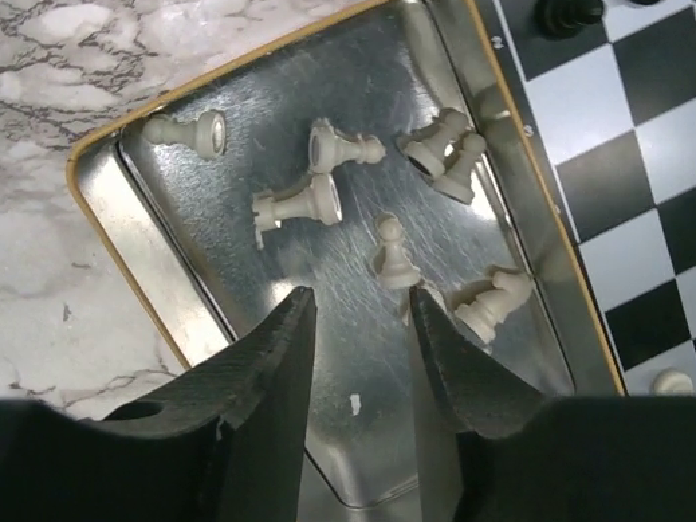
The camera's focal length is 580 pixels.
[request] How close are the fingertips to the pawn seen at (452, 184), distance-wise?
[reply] Straight-line range from the fingertips to the pawn seen at (452, 184): 2.6 inches.
